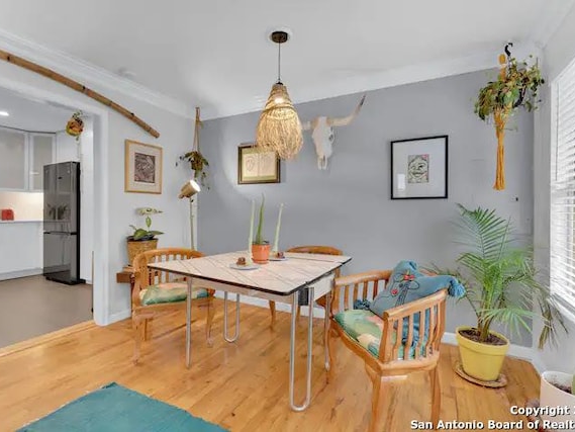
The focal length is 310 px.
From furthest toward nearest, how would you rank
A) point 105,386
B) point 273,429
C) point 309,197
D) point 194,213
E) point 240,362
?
point 194,213, point 309,197, point 240,362, point 105,386, point 273,429

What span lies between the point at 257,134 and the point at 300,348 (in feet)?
5.76

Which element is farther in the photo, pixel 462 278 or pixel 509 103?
pixel 462 278

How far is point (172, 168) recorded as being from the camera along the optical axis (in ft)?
12.1

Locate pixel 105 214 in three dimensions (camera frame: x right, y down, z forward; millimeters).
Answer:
(-1776, -10, 2954)

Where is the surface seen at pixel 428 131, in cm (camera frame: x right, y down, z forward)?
(124, -75, 271)

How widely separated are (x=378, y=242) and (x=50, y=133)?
563 centimetres

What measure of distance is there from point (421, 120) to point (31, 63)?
10.6 ft

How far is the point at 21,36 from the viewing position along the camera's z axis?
2237 millimetres

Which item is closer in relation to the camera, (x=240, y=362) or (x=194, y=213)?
(x=240, y=362)

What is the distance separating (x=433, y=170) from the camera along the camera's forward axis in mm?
2688

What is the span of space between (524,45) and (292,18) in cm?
177

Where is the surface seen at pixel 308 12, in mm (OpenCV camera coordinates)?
(136, -1312, 1979)

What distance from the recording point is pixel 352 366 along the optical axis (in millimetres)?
2293

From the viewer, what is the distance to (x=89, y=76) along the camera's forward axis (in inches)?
109

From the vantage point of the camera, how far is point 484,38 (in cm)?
228

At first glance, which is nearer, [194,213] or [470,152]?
[470,152]

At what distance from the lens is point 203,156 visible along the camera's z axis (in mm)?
3951

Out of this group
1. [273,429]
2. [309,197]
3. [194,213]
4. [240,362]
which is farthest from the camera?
[194,213]

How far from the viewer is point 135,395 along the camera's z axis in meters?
1.87

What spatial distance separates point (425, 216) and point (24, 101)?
4728 mm

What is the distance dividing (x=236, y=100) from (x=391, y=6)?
2.05 m

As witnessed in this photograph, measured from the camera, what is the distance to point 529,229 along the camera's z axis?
7.86ft
